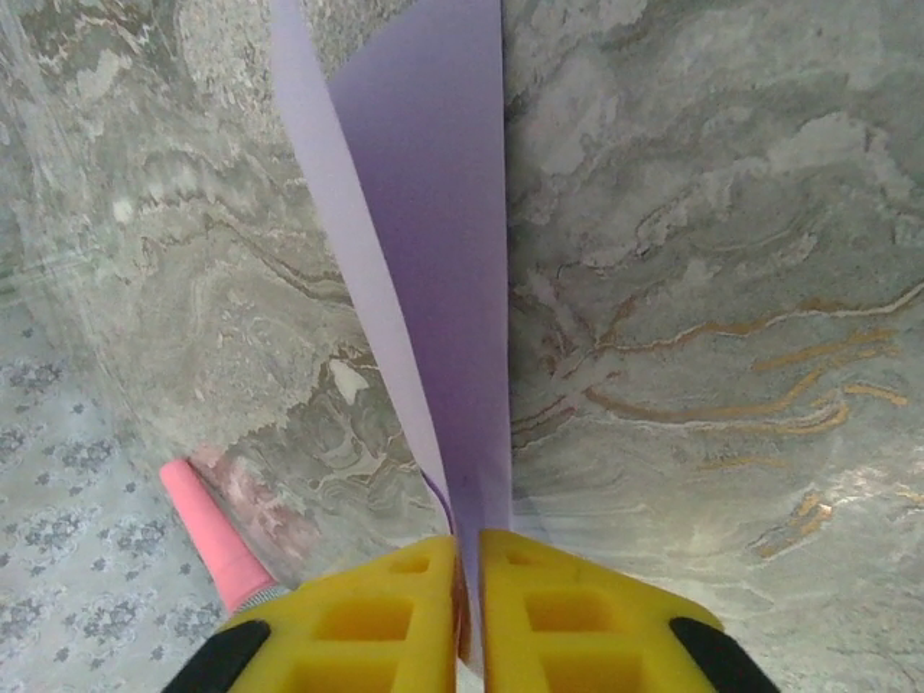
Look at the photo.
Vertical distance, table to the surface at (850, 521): 0.000 metres.
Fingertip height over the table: 0.054 metres.
